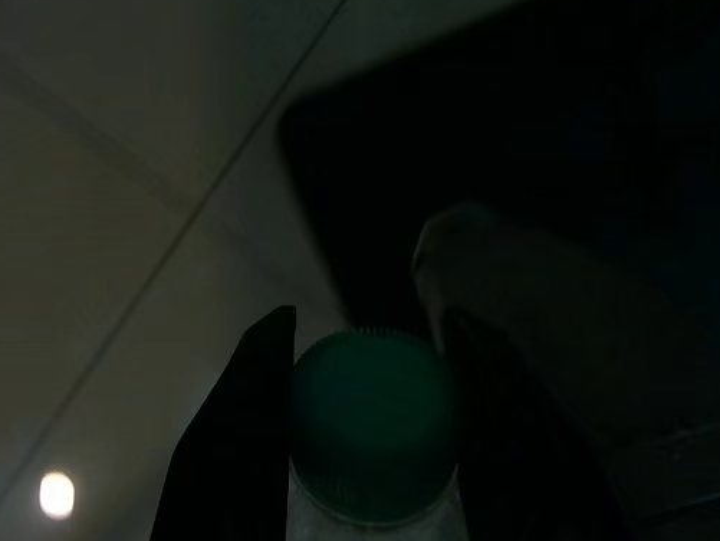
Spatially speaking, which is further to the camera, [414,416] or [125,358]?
[125,358]

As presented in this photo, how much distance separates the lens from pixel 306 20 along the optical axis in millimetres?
523

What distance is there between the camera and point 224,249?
1.908 feet

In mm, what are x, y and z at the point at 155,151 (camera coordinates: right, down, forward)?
(-201, -117, 551)

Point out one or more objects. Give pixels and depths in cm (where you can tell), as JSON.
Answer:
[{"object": "clear bottle", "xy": [371, 515]}, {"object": "green cap", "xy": [371, 415], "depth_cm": 8.5}]

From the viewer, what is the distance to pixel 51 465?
64.1 centimetres

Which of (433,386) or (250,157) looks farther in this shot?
(250,157)

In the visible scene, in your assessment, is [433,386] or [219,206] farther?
[219,206]

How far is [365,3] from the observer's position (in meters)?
0.52

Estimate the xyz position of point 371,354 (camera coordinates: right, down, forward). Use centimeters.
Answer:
(0.2, 1.4, 9.3)

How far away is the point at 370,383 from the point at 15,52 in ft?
1.90

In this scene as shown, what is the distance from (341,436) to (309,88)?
0.49m

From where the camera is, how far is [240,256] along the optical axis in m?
0.58

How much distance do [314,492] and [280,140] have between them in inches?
19.14

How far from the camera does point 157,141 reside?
1.799 feet

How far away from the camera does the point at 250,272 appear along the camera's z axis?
1.922 ft

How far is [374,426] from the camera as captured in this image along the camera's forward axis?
0.277 ft

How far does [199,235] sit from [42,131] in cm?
18.1
